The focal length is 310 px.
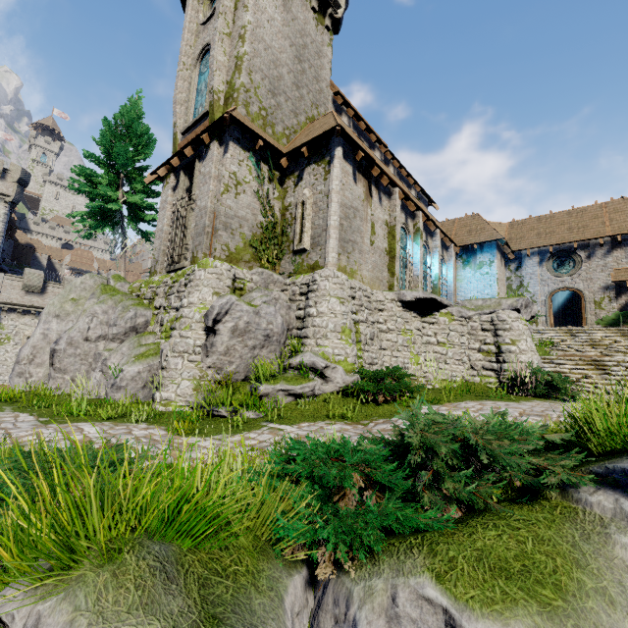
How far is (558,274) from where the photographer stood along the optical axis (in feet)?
72.2

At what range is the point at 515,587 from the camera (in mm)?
2475

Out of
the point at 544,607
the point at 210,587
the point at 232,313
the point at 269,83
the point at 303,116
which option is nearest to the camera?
the point at 210,587

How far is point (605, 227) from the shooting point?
20.7m

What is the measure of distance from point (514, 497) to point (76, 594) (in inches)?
164

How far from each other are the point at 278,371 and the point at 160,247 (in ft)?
31.1

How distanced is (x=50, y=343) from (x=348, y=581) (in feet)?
55.1

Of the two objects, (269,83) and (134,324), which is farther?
(269,83)

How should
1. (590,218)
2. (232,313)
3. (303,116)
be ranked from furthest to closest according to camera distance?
1. (590,218)
2. (303,116)
3. (232,313)

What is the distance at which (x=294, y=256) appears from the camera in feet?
43.9

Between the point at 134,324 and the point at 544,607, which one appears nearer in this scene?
the point at 544,607

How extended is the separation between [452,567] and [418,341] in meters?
12.1

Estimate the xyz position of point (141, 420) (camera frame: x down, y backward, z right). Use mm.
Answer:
(2546, -7508, -4118)

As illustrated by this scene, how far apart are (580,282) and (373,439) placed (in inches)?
950

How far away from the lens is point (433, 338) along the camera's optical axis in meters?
14.2

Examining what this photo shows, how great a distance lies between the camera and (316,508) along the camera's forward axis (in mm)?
3166

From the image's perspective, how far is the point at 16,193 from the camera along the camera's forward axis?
33.8m

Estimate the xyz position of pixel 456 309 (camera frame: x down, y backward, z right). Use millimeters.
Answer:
(-204, -14492, 6589)

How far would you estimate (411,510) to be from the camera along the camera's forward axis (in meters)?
3.16

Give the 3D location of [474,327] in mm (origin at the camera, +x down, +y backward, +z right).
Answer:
(593, -14062, 7185)

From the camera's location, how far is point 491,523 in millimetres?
3090

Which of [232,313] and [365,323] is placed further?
[365,323]

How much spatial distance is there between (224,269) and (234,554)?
31.3ft
